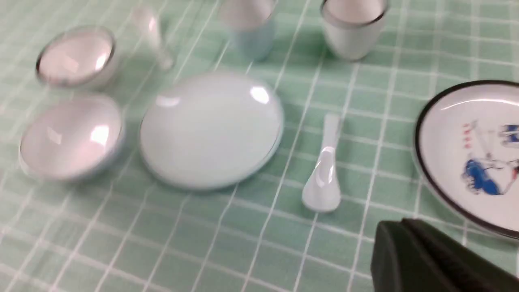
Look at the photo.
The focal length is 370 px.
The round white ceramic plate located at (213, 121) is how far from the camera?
It's 46.7 cm away.
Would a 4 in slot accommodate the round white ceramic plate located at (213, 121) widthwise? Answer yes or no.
No.
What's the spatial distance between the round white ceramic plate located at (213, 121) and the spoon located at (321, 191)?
Roughly 16.8 cm.
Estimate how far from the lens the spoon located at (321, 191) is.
Looks like 39.2 cm.
